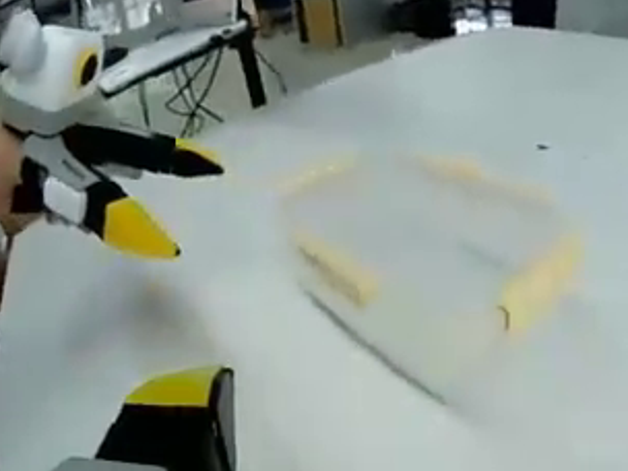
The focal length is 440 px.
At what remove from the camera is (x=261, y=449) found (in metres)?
0.225

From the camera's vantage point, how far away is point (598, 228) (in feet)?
0.927

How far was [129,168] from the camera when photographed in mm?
343

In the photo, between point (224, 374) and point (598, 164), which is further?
point (598, 164)

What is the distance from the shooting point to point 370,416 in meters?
0.224

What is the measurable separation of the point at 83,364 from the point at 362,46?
16.307 feet

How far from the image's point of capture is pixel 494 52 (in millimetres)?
763

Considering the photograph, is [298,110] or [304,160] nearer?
[304,160]

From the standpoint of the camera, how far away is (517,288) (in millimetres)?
167

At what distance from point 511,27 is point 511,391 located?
104.4 centimetres

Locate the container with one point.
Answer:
(424, 242)

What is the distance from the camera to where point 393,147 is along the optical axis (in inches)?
19.20

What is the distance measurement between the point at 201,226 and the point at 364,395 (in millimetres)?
273

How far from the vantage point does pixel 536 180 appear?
35.7 centimetres

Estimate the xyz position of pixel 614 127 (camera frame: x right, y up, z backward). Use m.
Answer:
(0.336, 0.121, -0.400)

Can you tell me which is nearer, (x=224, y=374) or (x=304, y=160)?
(x=224, y=374)

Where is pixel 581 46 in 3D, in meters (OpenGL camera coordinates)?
(0.529, 0.387, -0.706)

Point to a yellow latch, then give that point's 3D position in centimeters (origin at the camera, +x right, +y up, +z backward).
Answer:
(538, 284), at (9.7, -2.3, -17.4)

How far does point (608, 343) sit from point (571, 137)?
0.291 meters
